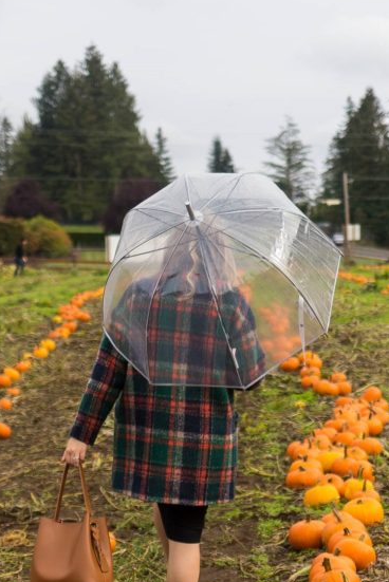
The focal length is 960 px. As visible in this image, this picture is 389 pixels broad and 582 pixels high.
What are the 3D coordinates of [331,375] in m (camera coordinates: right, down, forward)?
(1.51, 0.94, 10.57)

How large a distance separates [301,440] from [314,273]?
3440 millimetres

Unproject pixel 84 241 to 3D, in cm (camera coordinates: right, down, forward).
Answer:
(-810, -363, 7049)

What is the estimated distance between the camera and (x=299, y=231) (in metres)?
4.43

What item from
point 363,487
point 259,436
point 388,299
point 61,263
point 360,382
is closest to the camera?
point 363,487

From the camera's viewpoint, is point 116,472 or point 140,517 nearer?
point 116,472

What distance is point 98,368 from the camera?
4.14 meters

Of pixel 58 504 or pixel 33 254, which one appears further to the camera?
pixel 33 254

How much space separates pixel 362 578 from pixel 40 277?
29853 mm

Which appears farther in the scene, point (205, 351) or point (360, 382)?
point (360, 382)

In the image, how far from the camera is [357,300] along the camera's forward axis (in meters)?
17.7

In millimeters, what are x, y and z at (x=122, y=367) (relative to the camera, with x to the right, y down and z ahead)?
(-315, 331, 4151)

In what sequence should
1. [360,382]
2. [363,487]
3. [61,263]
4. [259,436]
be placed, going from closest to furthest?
[363,487] → [259,436] → [360,382] → [61,263]

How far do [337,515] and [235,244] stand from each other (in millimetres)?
1888

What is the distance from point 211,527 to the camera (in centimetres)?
625

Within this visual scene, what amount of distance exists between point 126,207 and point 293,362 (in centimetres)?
6512

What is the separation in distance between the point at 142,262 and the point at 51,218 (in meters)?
76.0

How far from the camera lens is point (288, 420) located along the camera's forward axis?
9031 millimetres

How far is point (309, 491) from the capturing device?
6.19 meters

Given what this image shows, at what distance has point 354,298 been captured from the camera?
59.6 ft

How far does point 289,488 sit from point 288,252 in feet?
9.74

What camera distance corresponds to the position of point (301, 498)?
654 centimetres

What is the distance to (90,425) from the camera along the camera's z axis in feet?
13.6
